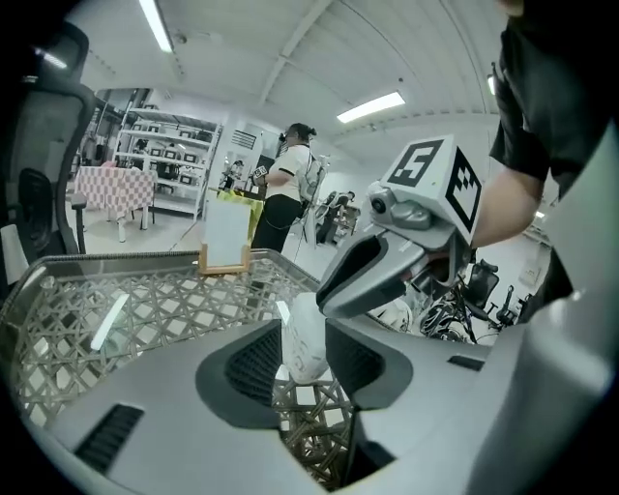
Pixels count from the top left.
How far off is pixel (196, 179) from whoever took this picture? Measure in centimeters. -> 226.5 centimeters.
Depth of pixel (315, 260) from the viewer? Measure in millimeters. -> 2638 millimeters.
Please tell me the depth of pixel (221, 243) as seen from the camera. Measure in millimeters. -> 273 millimeters.
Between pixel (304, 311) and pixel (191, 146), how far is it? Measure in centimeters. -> 364.6 centimeters.
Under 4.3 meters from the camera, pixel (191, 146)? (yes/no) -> Yes.
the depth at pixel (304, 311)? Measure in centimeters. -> 14.3 centimeters.
